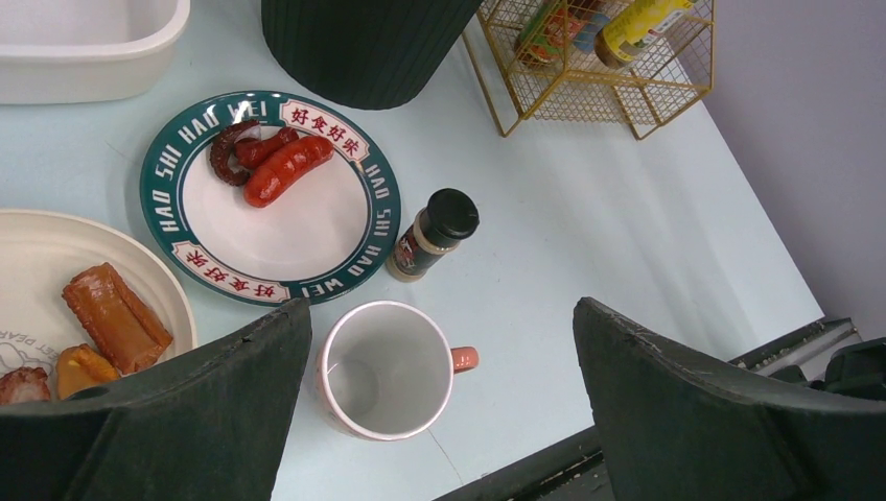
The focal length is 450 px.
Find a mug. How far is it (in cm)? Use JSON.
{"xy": [389, 364], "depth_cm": 33.2}
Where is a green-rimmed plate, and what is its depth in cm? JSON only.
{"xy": [303, 247], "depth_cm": 37.2}
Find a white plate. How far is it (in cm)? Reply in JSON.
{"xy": [53, 244], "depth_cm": 29.3}
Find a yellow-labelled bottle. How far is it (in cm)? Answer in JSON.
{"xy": [637, 26], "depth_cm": 42.4}
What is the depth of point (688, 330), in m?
0.543
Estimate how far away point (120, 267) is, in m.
0.305
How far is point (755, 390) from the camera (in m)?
0.072
